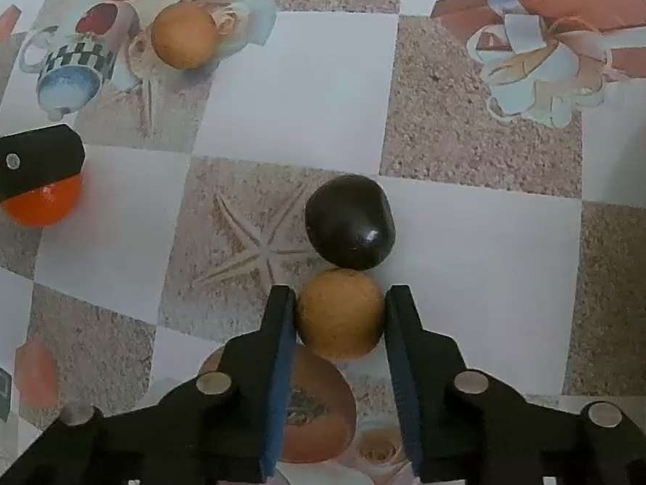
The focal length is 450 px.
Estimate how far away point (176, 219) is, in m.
0.146
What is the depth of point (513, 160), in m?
0.131
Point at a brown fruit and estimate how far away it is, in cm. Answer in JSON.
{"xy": [340, 315], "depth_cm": 10.7}
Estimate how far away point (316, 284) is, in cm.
11.2
